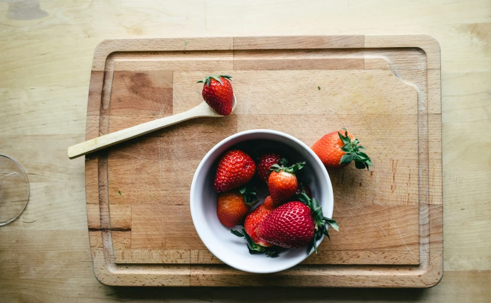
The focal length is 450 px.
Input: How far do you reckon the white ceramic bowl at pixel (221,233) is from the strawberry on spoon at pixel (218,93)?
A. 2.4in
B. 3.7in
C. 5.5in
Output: C.
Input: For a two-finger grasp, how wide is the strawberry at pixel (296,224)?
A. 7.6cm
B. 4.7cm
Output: B.
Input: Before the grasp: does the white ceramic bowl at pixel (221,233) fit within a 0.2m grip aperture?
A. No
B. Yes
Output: B.
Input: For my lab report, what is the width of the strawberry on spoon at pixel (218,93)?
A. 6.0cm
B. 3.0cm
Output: B.
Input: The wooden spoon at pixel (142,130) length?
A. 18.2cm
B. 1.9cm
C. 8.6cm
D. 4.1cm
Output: A.
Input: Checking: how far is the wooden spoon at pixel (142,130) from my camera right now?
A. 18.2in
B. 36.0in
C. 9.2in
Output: A.
